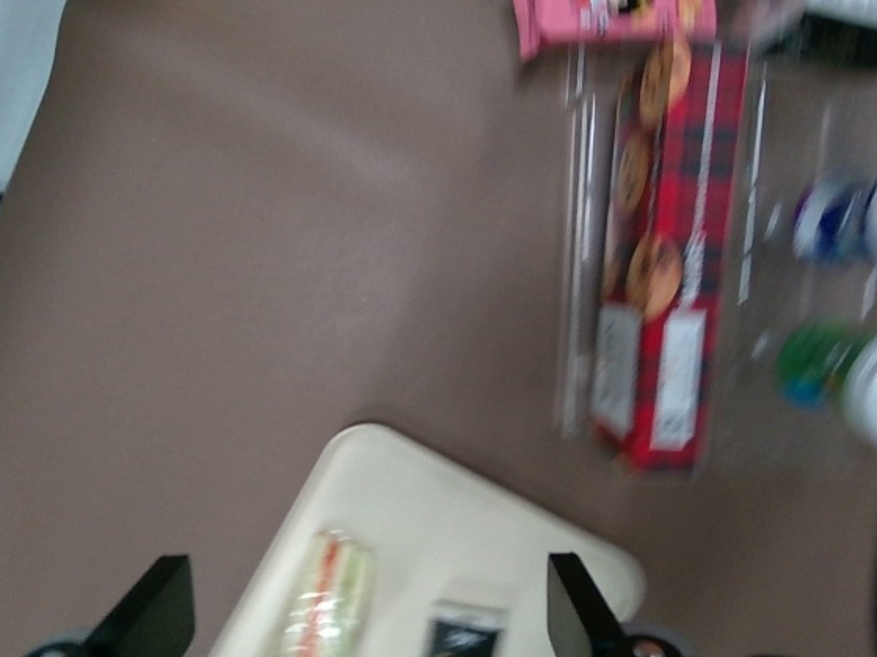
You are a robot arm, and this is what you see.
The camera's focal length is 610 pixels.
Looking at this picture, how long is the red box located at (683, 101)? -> 22.4cm
